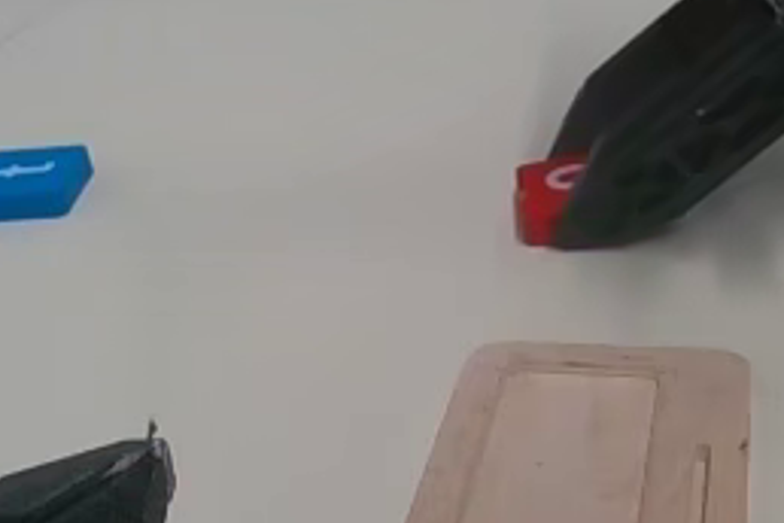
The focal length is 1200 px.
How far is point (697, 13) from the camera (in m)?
0.28
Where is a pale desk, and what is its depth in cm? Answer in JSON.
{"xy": [116, 396], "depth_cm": 25.4}
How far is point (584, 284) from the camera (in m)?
0.28
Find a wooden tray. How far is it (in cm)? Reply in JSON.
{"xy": [563, 451], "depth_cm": 21.8}
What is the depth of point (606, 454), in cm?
21.6
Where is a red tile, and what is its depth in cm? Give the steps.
Location: (548, 199)
Opposite edges: (521, 242), (554, 160)
Size in the image = √((554 - 521)² + (242 - 160)²) = 88 px
Real size ≈ 2.1 cm
Distance = focal length × real size / size in the image = 1200 × 2.1 / 88 = 28.6 cm
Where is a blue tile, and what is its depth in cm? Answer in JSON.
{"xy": [28, 177], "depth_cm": 32.7}
